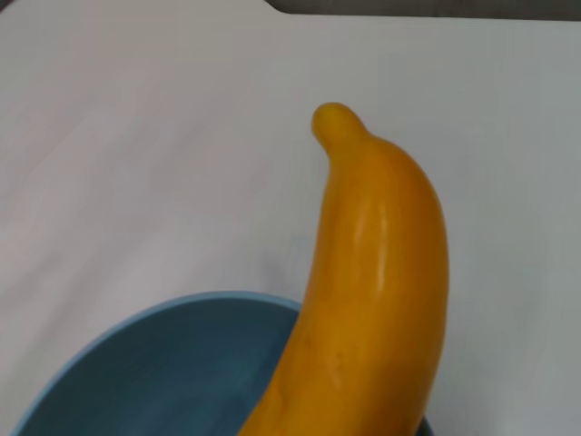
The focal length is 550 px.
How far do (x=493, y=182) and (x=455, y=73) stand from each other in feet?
0.320

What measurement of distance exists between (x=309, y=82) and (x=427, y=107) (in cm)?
9.8

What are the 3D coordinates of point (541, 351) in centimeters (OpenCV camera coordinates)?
(12.5, 6.8, 28.3)

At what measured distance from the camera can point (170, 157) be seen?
430 millimetres

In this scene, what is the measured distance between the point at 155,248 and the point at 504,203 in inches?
9.14

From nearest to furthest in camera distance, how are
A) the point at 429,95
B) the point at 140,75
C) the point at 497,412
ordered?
the point at 497,412 < the point at 429,95 < the point at 140,75

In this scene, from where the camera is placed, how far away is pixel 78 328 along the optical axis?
0.368 metres

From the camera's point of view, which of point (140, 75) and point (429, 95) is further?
point (140, 75)

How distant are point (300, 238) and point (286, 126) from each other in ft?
0.326

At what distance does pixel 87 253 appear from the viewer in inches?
15.80

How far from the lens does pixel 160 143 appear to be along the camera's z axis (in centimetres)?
44.1

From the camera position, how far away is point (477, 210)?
333 millimetres

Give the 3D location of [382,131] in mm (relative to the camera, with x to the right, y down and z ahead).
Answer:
(60, -62, 385)

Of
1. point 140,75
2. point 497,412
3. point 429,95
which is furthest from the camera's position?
point 140,75

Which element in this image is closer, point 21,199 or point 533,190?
point 533,190

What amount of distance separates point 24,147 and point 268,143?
22.8cm

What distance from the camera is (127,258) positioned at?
0.389 meters

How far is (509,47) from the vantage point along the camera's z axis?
39.2 centimetres

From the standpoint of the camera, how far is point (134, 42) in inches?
20.72

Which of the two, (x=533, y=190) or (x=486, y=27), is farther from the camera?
(x=486, y=27)

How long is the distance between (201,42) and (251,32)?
0.047 metres

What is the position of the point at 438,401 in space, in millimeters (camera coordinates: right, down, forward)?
(73, 94, 285)

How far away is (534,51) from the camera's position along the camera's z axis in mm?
384
